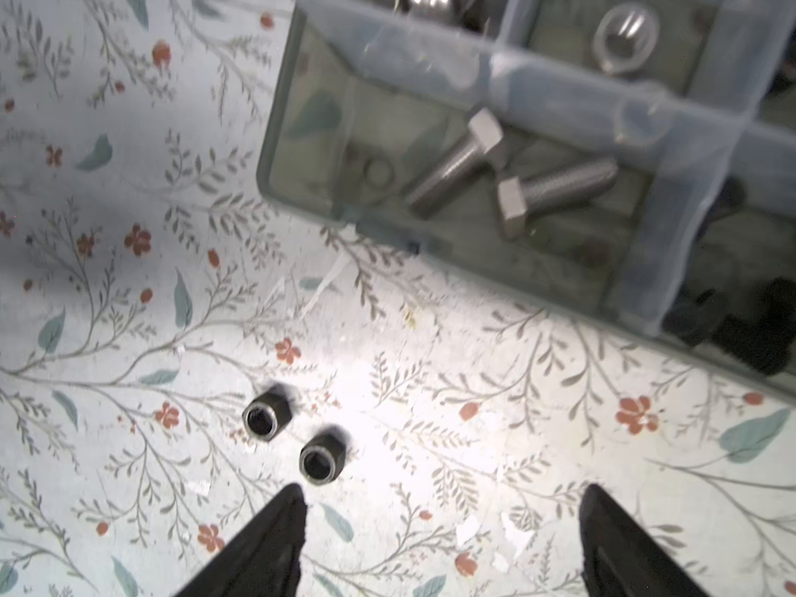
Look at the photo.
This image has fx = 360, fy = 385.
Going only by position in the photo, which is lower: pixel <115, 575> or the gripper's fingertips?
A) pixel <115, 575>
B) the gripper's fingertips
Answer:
A)
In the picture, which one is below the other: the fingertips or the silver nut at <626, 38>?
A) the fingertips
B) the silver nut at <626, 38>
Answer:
A)
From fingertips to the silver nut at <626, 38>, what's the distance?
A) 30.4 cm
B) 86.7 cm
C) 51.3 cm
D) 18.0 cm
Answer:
D)
